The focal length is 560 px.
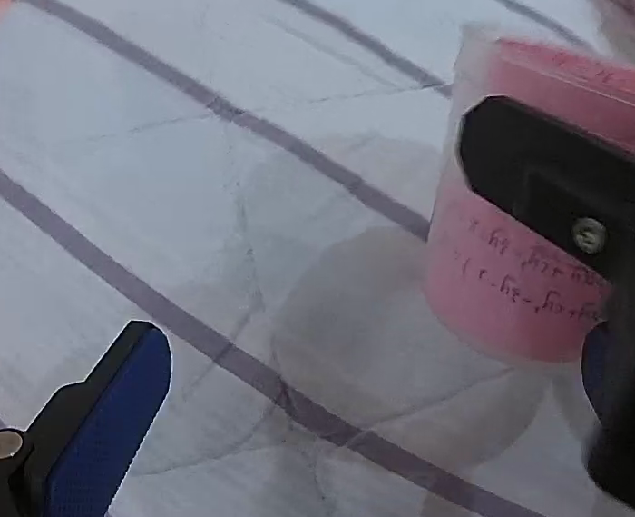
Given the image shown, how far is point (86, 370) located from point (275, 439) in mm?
55

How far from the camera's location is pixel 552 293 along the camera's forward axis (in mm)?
111

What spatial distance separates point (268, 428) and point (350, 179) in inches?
3.27

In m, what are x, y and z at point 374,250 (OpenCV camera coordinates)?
(0.017, -0.002, 0.171)

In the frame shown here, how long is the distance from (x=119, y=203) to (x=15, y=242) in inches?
1.44

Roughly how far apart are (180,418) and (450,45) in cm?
17.2

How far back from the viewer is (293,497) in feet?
0.45

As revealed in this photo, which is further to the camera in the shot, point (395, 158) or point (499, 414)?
point (395, 158)

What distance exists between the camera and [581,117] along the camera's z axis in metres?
0.09

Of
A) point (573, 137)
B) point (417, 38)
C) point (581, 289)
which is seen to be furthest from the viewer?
point (417, 38)

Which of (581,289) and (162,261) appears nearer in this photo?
(581,289)

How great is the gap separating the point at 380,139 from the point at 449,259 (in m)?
0.07

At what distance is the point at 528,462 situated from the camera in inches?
5.75

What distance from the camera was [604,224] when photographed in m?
0.07

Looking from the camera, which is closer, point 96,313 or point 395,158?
point 96,313

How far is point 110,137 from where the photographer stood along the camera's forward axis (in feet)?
0.58

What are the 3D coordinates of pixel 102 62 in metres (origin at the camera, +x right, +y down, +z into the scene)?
(-0.082, -0.070, 0.189)

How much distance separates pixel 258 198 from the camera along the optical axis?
173 mm

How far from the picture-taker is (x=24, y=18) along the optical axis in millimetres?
196

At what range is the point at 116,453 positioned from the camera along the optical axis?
3.66 inches

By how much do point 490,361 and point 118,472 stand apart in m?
0.11

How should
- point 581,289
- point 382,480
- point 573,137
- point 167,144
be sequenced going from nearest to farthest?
point 573,137 → point 581,289 → point 382,480 → point 167,144

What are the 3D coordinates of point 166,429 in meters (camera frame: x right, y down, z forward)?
(-0.040, 0.046, 0.141)
